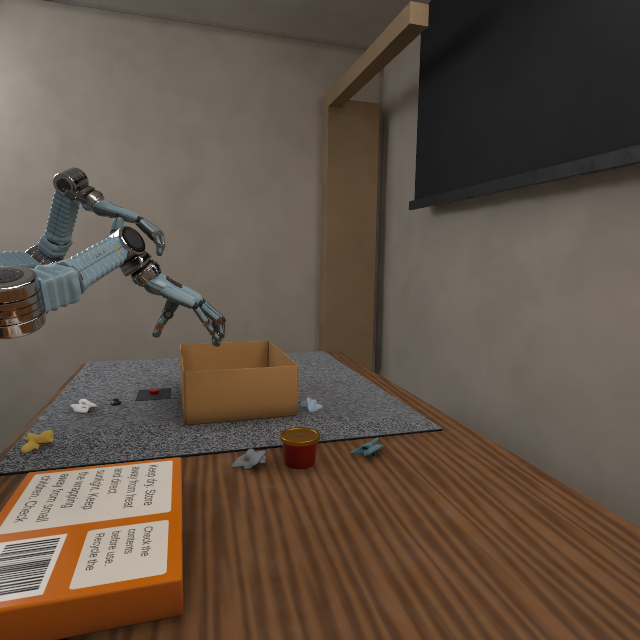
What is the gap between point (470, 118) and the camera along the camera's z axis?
194.7 centimetres

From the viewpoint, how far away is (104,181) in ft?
8.489

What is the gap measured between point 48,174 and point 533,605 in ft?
9.252

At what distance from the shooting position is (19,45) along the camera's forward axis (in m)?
2.397

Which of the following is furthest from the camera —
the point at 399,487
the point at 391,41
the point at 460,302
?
the point at 460,302

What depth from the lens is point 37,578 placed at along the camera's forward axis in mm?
552

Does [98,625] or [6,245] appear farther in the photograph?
[6,245]

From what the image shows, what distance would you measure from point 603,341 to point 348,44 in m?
2.338

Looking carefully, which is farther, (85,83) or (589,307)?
(85,83)

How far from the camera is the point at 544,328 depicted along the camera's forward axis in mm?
1698

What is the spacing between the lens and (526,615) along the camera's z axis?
0.572m

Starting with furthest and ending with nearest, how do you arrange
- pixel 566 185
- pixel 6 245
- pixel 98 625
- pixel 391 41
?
pixel 6 245 > pixel 391 41 > pixel 566 185 > pixel 98 625

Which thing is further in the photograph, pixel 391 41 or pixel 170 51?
pixel 170 51

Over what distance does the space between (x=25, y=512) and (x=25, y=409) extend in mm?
2286

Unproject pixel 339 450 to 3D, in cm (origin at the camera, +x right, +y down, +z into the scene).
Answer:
(4.4, 29.6, 105.9)

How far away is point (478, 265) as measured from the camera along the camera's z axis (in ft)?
6.774

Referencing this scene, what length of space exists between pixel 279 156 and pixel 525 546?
8.456 feet

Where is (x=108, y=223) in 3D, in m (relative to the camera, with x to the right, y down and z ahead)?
(-1.185, -0.541, 2.620)

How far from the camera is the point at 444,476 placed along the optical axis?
0.939 meters

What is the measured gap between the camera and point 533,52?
5.237 ft

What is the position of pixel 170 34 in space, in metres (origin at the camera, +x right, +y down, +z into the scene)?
(-0.828, -1.581, 2.588)

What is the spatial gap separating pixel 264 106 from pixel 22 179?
1386 mm

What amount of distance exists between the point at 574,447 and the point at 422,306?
44.70 inches
